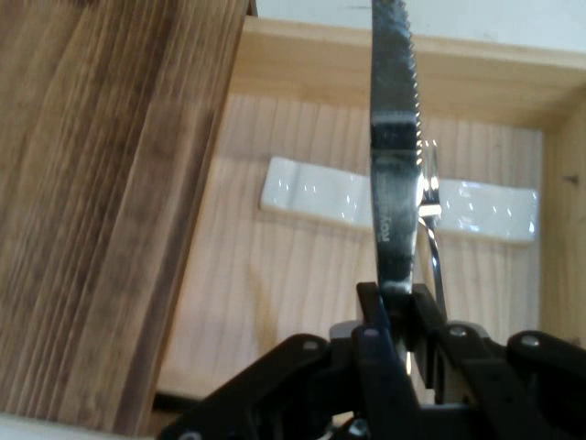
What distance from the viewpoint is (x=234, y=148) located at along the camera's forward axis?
0.51 metres

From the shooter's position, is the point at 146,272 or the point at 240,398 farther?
the point at 146,272

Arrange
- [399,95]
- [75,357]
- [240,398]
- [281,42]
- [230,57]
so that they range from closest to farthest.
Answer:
1. [240,398]
2. [399,95]
3. [75,357]
4. [230,57]
5. [281,42]

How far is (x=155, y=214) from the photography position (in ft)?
1.20

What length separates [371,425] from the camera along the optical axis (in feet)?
0.32

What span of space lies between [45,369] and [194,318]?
140 millimetres

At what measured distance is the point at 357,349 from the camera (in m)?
0.13

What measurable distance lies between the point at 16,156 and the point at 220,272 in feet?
0.58

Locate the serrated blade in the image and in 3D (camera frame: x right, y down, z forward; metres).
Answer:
(396, 91), at (0.029, -0.035, 0.154)

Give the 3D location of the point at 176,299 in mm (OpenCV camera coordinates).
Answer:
(-74, 50, 349)

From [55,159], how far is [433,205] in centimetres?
28.8

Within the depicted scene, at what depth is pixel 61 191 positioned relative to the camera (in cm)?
37.4

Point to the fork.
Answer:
(428, 183)

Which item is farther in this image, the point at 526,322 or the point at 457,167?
the point at 457,167

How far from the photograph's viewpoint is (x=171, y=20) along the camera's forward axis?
0.42 metres

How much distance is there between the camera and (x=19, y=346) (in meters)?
0.34

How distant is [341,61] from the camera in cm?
46.9

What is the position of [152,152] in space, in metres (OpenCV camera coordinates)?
(-0.097, -0.046, 0.383)

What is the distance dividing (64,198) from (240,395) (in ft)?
0.98
